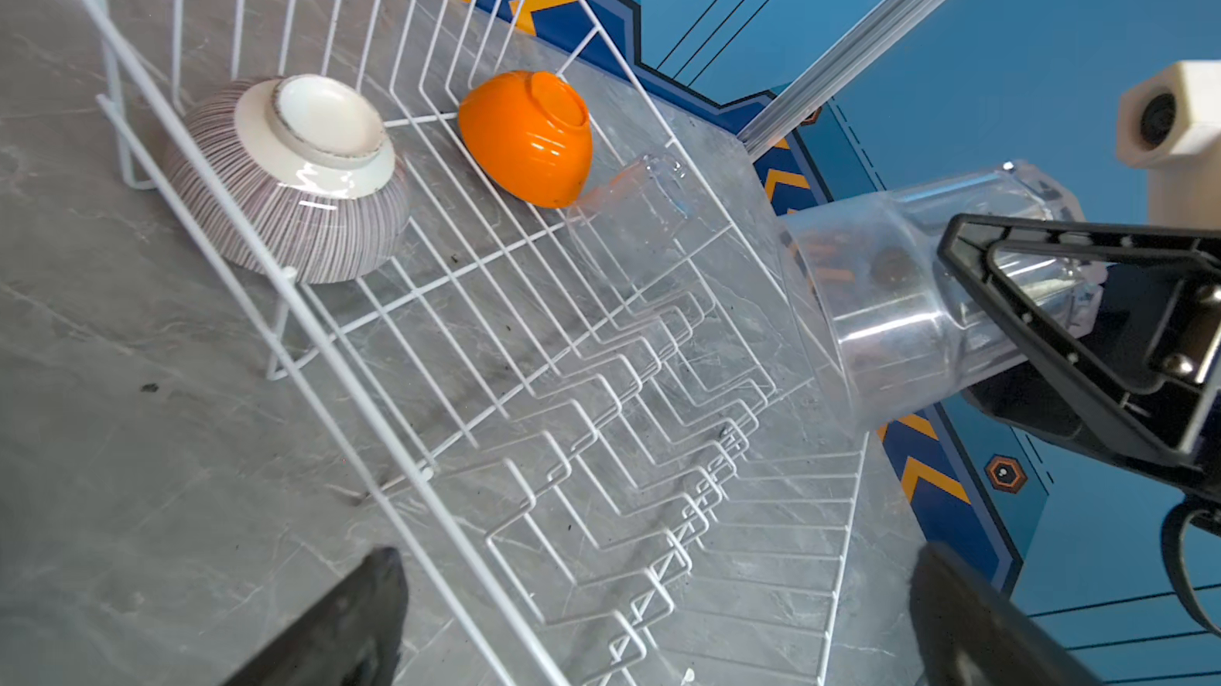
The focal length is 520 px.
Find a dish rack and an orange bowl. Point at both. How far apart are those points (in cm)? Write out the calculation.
Dish rack: at (601, 459), depth ≈ 37.9 cm
Orange bowl: at (524, 118), depth ≈ 39.0 cm
Offset across the image ≈ 24.3 cm
Depth offset = 39.0 - 37.9 = 1.1 cm
Total distance = sqrt(offset across the image^2 + depth offset^2) = sqrt(24.3^2 + 1.1^2) = 24.3 cm
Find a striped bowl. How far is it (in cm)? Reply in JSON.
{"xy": [292, 141], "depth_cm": 24.1}
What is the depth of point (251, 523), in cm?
23.0
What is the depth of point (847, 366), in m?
0.18
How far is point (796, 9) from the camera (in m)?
0.75
